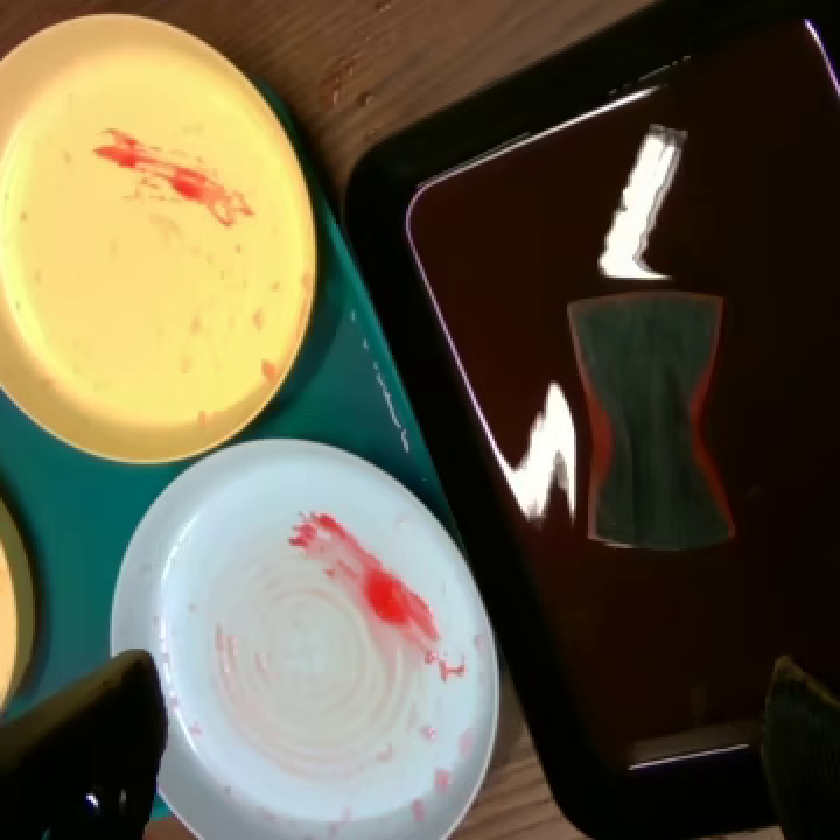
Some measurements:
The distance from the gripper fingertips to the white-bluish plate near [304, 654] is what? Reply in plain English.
25.5 cm in a straight line.

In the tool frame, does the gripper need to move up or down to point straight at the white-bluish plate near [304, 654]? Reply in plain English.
Move the gripper down.

